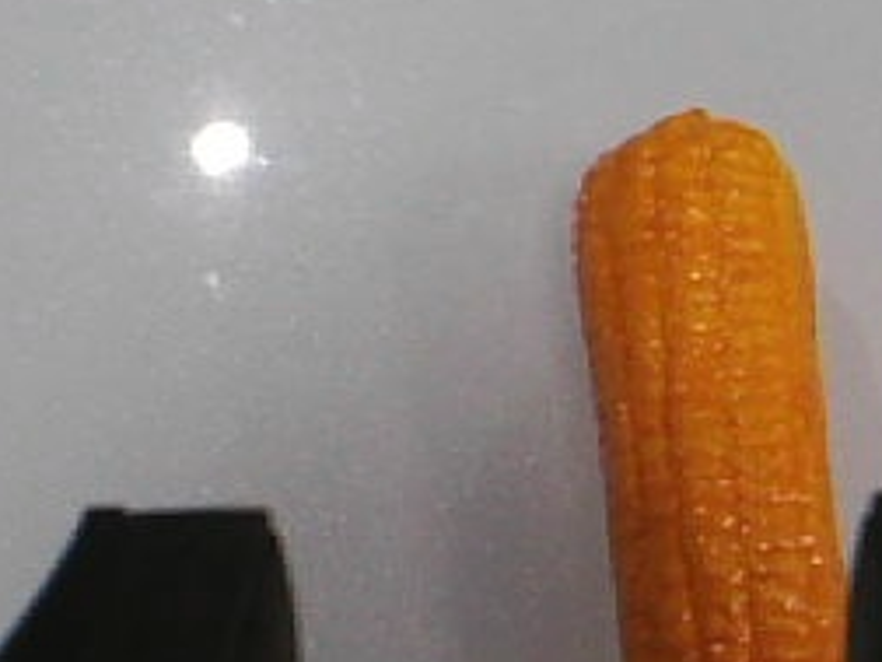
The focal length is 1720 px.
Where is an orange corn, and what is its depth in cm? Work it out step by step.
Pixel: (712, 499)
Opposite edges: (607, 526), (837, 501)
Size in pixels = sqrt((837 - 607)**2 + (526 - 501)**2) = 231 px
Real size ~ 3.9 cm
Depth = focal length * real size / size in pixels = 1720 * 3.9 / 231 = 29.0 cm
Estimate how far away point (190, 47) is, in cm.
38.8
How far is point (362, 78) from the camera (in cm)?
38.0
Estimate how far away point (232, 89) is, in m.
0.381
